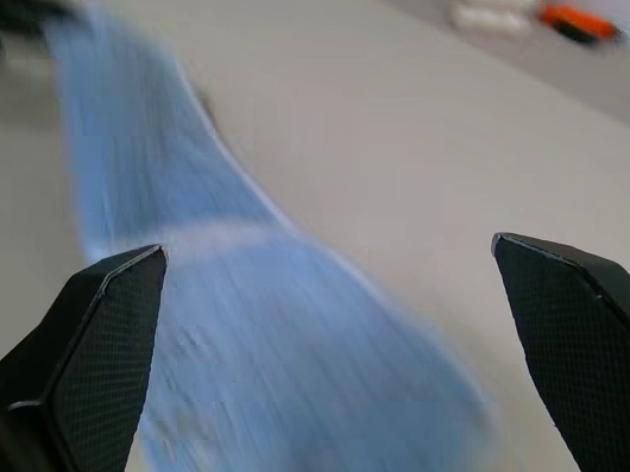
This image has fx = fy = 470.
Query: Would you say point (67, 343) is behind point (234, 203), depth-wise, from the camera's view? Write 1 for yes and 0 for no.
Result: 0
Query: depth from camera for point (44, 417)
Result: 54 millimetres.
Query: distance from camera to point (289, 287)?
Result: 232 millimetres.
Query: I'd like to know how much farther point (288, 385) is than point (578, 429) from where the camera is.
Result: 119 millimetres.
